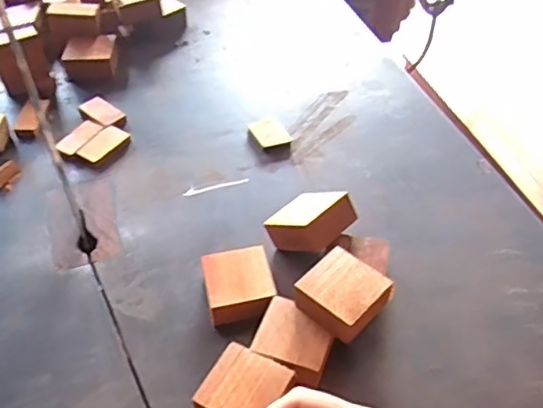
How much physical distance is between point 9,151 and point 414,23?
1.44 metres

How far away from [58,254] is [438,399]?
0.35 metres

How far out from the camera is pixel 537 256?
1.753 feet

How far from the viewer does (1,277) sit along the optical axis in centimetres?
51.9

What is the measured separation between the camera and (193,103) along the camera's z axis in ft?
2.35

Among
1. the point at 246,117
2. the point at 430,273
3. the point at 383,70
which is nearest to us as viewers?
the point at 430,273

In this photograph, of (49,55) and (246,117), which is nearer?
(246,117)

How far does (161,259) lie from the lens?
53.4 centimetres

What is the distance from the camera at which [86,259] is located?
1.766 ft

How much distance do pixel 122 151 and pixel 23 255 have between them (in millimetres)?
166

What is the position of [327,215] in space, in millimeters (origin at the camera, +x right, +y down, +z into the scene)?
(48, 10, 501)

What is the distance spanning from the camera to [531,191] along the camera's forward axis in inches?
63.32

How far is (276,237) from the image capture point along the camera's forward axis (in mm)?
531

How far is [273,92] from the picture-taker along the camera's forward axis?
2.350ft

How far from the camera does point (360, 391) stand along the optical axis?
44.3 cm

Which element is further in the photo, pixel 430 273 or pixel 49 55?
pixel 49 55

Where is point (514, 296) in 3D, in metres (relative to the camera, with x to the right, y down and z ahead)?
(0.210, 0.081, 0.505)

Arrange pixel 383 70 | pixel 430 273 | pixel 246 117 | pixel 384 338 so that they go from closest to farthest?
pixel 384 338
pixel 430 273
pixel 246 117
pixel 383 70

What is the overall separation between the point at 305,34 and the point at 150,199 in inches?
14.32

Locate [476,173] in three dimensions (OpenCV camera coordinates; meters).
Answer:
(0.211, -0.032, 0.609)

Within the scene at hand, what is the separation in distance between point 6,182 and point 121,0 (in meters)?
0.30

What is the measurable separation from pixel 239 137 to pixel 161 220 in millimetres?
145
